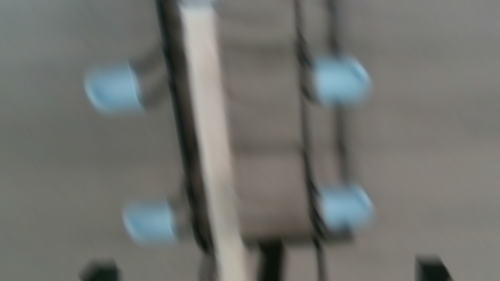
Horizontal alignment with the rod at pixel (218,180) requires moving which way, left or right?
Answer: left
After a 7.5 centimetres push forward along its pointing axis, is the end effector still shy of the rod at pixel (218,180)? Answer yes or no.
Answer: no
